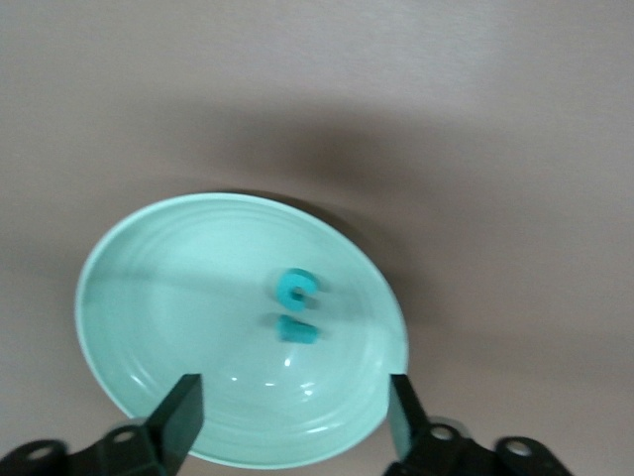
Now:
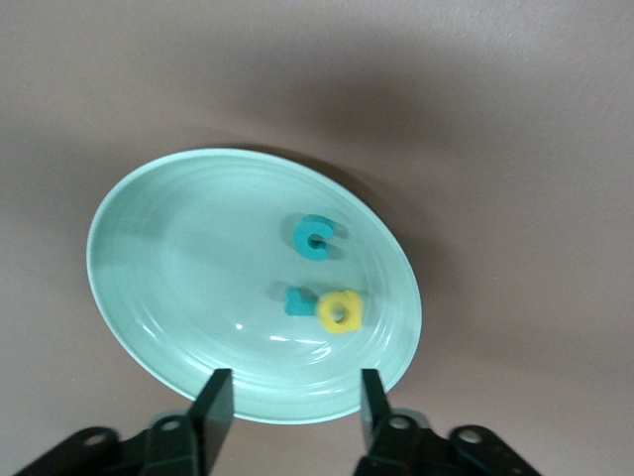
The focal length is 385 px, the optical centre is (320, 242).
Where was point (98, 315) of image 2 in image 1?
[83, 371]
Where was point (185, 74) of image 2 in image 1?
[174, 130]
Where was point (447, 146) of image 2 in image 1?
[414, 180]
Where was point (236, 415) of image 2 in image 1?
[230, 463]
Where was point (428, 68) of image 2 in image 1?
[391, 114]
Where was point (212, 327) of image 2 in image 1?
[202, 372]
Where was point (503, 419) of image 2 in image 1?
hidden
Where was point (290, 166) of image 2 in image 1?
[275, 205]
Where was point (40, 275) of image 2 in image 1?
[23, 333]
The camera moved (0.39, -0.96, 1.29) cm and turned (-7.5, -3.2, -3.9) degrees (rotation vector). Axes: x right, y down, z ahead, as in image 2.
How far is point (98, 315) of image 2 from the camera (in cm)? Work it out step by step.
Match in image 1: (83, 371)
Lens distortion: small
Without the rotation = (83, 371) rotated by (7.5, 3.2, 3.9) degrees = (112, 299)
Shift in y = 299 − 315 = -16 px
Pixels from centre = 299 − 242 = 57 px
Depth = (focal length × move down − pixels from centre × move ahead) / shift = (385 × (-0.96) − 57 × 1.29) / (-16) = (-369.6 − 73.53) / (-16) = -443.13 / (-16) = 27.7 cm
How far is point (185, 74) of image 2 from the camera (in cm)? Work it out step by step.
Match in image 1: (174, 130)
Lens distortion: small
Without the rotation = (174, 130) rotated by (7.5, 3.2, 3.9) degrees = (201, 66)
Shift in x = 201 − 185 = 16 px
Pixels from centre = 201 − 320 = -119 px
Depth = (focal length × move right − pixels from centre × move ahead) / shift = (385 × 0.39 − (-119) × 1.29) / 16 = (150.15 − (-153.51)) / 16 = 303.66 / 16 = 19.0 cm
